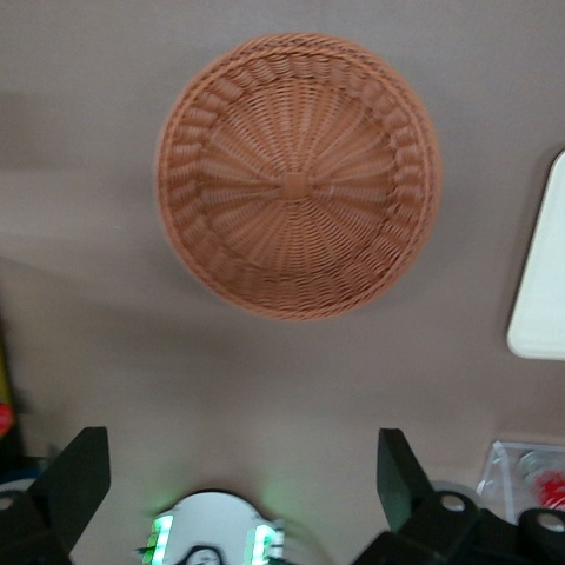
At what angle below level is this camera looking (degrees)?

67

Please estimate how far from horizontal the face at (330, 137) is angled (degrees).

3

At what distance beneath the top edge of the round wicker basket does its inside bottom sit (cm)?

4.3

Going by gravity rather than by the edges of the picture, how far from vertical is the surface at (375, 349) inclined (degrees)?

90

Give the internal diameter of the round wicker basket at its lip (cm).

27.4

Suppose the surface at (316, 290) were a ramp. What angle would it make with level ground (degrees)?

52

